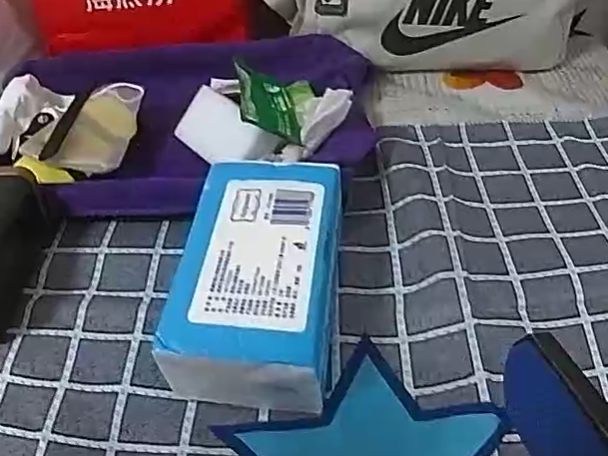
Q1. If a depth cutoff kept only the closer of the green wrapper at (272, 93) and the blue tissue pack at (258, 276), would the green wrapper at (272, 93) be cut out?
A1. Yes

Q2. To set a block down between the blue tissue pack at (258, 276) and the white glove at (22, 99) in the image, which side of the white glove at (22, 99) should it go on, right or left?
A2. Right

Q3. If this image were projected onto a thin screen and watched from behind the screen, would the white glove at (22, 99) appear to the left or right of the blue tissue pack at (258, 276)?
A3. Right

